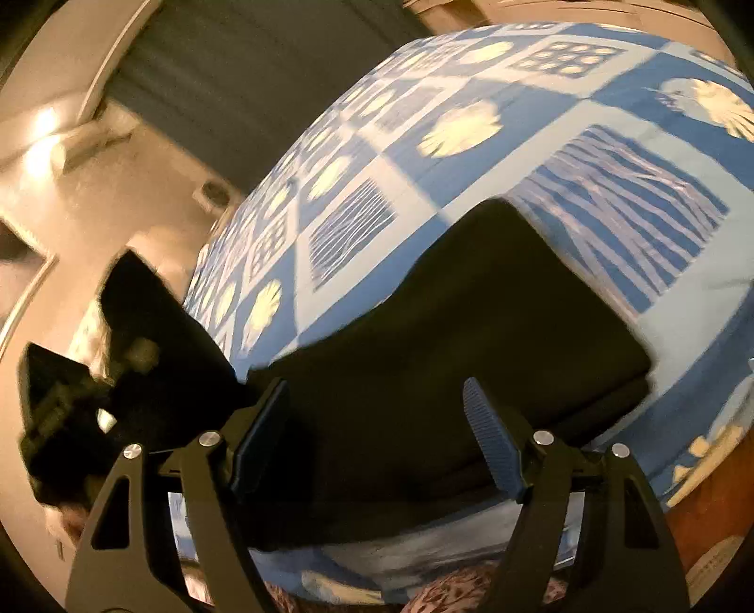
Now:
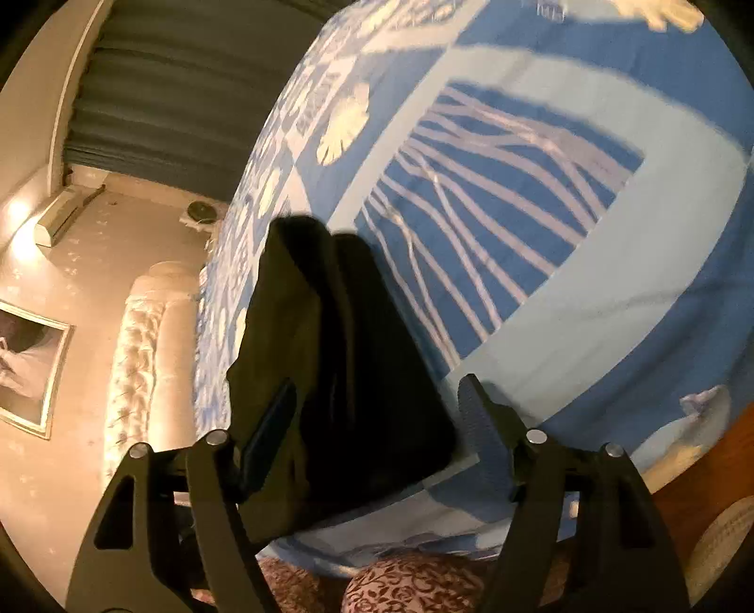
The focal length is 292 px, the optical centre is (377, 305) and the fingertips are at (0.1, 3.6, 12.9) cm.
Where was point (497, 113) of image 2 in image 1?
[639, 158]
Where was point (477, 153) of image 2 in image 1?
[627, 179]
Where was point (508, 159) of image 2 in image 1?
[651, 189]
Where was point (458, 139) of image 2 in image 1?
[609, 166]
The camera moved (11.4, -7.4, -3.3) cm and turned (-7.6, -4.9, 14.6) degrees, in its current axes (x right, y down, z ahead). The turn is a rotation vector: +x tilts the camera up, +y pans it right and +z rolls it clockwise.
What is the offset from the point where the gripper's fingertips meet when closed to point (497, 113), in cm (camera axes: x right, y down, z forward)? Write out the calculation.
In image 1: (639, 158)
Lens distortion: too large to triangulate
Depth ≈ 13.4 cm
Right of the camera ≈ 7.1 cm
Down from the camera ≈ -11.4 cm
Offset = (right, down, depth) - fingertips = (7.1, -11.4, 13.4) - (0.1, 3.6, 12.9) = (7.0, -15.0, 0.5) cm
Would closing now pinch that exact spot? no
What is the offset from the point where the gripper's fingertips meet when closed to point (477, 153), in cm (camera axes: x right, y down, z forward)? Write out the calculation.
In image 1: (627, 179)
Lens distortion: too large to triangulate
Depth ≈ 14.5 cm
Right of the camera ≈ 5.8 cm
Down from the camera ≈ -8.8 cm
Offset = (right, down, depth) - fingertips = (5.8, -8.8, 14.5) - (0.1, 3.6, 12.9) = (5.7, -12.4, 1.6) cm
Would closing now pinch that exact spot? no
